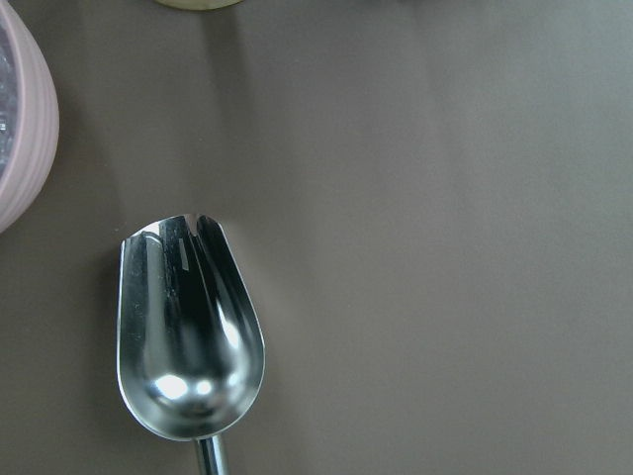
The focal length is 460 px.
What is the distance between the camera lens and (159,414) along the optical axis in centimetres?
29.7

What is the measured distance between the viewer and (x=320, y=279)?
33.4cm

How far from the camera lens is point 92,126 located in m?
0.330

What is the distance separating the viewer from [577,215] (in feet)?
1.091

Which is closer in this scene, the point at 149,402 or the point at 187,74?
the point at 149,402

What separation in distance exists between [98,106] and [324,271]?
203 mm

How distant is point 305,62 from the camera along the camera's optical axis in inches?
12.96

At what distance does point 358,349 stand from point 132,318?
0.160 metres

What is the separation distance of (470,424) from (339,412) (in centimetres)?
9.7

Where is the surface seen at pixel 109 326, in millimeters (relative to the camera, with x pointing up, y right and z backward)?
(-66, -153, -335)

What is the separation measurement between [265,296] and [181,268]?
0.063 meters

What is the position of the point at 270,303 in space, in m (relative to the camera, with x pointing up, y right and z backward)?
(-0.049, -0.035, -0.335)

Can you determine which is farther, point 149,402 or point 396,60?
point 396,60

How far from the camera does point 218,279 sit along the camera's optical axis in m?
0.318

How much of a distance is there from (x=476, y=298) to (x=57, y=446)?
0.328m

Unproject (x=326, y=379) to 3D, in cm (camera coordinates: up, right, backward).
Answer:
(-10.6, 0.7, -33.6)

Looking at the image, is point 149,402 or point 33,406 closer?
point 149,402

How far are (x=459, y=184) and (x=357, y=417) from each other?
0.186m

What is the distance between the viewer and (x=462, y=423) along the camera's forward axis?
1.107ft

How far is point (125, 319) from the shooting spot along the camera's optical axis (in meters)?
0.308

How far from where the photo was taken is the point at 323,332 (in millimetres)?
335
